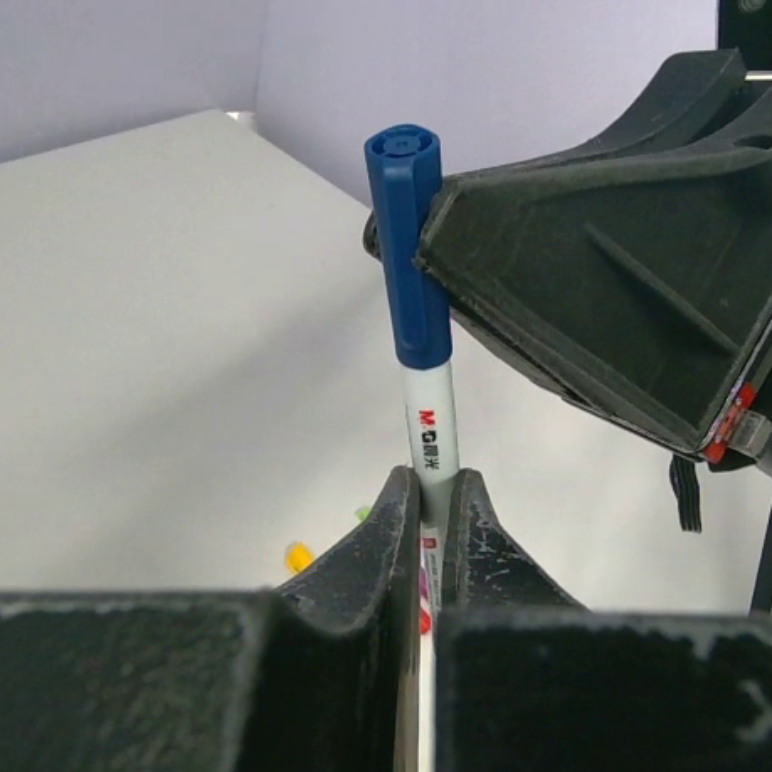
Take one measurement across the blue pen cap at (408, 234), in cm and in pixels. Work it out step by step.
Real size ~ 4.3 cm
Endpoints: (401, 127), (417, 368)
Apparent size = sqrt((417 - 401)**2 + (368 - 127)**2) = 242 px
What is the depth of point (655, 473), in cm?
57.8
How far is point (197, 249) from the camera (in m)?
0.552
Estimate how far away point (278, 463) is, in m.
0.444
